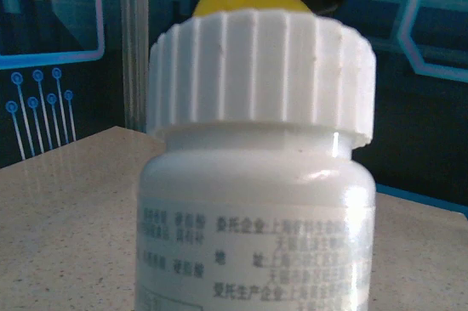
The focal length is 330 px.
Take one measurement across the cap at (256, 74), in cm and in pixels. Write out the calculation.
Real size ~ 3.9 cm
Endpoints: (149, 68), (375, 81)
Size in pixels = sqrt((375 - 149)**2 + (81 - 68)**2) = 226 px
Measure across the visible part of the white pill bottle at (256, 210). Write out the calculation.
Real size ~ 4.0 cm
Endpoints: (138, 206), (373, 214)
Size in pixels = sqrt((373 - 138)**2 + (214 - 206)**2) = 235 px
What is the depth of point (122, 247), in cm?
37.6
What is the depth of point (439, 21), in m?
0.508
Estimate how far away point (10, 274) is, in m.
0.320
